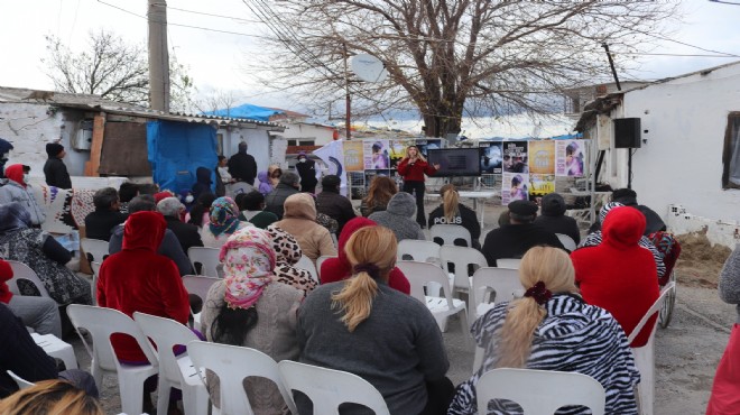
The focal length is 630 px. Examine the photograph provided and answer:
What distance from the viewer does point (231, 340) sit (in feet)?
9.58

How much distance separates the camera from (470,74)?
18594 millimetres

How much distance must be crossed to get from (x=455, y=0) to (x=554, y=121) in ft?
16.0

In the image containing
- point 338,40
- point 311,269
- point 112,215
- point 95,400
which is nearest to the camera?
point 95,400

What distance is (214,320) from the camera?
2938 mm

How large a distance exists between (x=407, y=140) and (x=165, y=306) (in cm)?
1042

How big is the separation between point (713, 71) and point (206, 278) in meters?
9.43

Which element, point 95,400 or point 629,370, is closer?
point 95,400

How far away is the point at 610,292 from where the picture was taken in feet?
11.6

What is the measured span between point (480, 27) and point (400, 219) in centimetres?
1436

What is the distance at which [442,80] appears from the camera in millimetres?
19062

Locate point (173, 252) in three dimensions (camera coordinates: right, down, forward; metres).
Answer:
(-1.48, 0.34, 4.72)

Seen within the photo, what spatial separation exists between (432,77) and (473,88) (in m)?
1.35

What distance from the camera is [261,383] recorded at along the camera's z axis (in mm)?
2814

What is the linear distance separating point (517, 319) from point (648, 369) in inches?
73.9

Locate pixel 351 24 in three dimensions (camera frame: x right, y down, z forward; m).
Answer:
(-0.55, -5.47, 18.72)

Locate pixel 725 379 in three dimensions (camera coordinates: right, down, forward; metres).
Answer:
(1.61, 0.78, 2.83)

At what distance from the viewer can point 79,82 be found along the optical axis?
2923cm

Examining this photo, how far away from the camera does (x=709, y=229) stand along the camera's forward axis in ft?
32.2

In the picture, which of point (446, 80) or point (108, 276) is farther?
point (446, 80)

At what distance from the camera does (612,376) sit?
254cm

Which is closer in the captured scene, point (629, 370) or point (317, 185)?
point (629, 370)

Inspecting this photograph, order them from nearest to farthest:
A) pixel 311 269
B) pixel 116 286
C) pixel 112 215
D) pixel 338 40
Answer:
1. pixel 116 286
2. pixel 311 269
3. pixel 112 215
4. pixel 338 40
